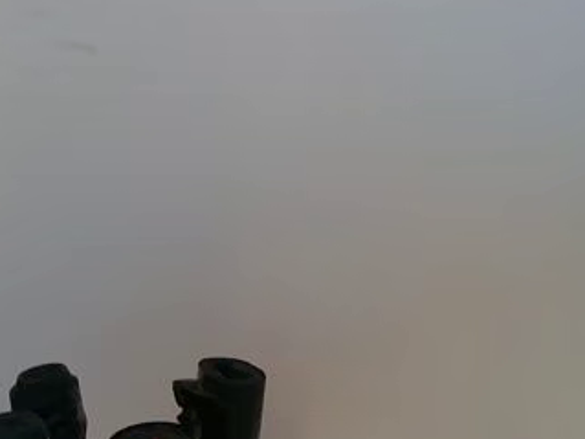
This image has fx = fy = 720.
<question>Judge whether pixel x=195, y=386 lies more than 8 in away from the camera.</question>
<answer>yes</answer>
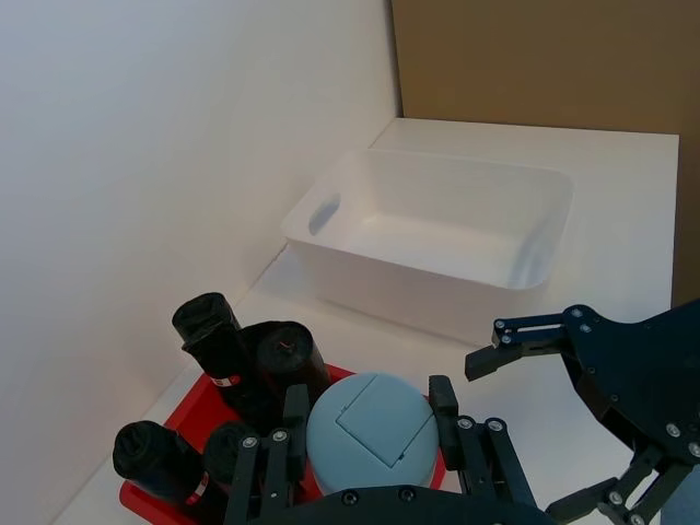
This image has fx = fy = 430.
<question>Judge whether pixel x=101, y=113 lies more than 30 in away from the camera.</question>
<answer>no</answer>
